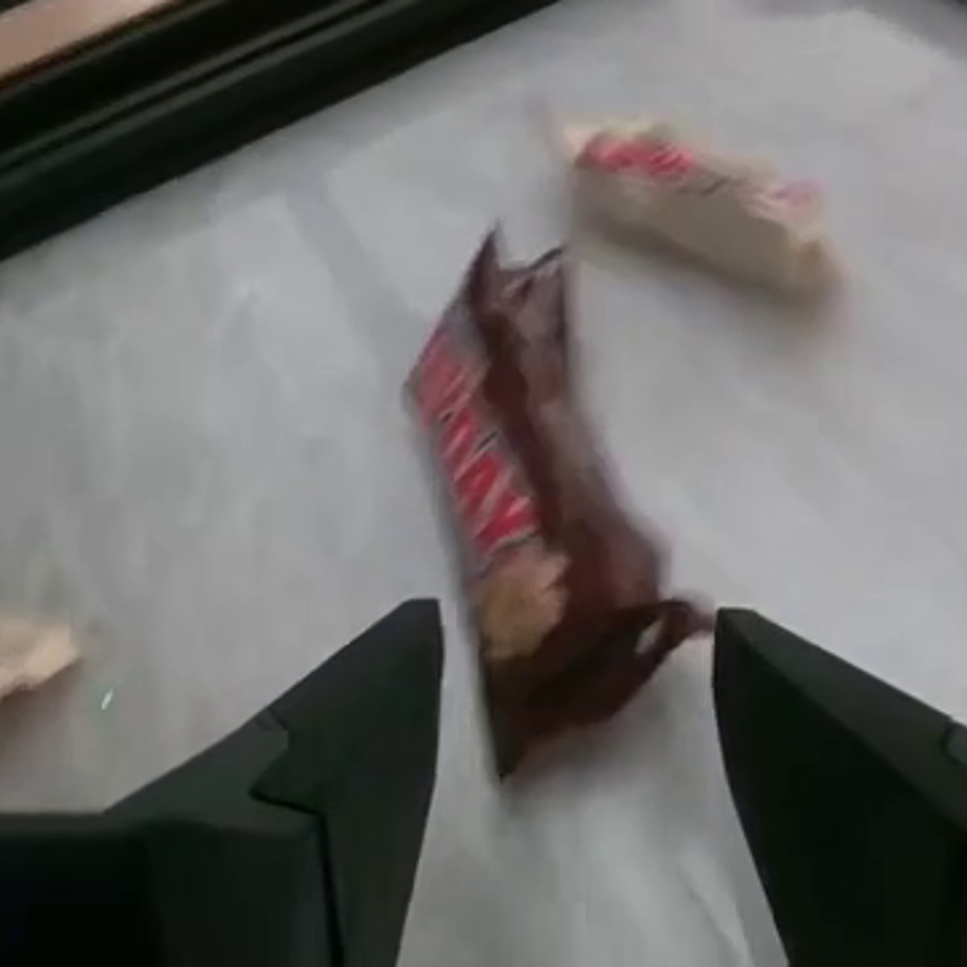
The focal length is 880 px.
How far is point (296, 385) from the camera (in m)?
0.175
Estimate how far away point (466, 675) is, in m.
0.131
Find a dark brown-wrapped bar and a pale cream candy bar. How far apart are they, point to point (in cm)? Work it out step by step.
Dark brown-wrapped bar: pixel (581, 629), depth ~ 11.4 cm
Pale cream candy bar: pixel (680, 197), depth ~ 16.8 cm
Gap across the image ~ 7.8 cm
Depth gap = 16.8 - 11.4 = 5.4 cm
Total distance = sqrt(gap across the image**2 + depth gap**2) = sqrt(7.8**2 + 5.4**2) = 9.5 cm
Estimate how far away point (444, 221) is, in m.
0.196
